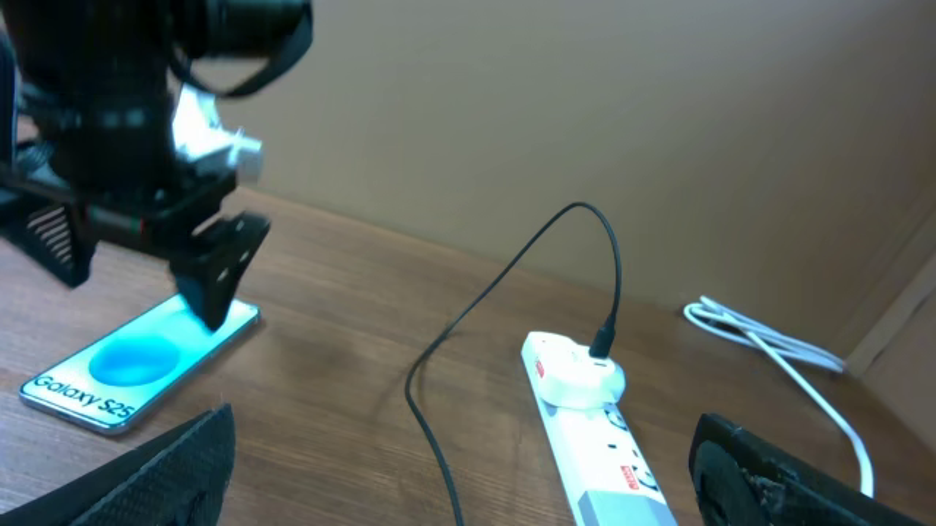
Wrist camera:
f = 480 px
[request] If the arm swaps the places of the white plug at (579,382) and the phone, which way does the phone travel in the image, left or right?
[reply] right
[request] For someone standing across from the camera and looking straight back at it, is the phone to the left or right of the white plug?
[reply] right
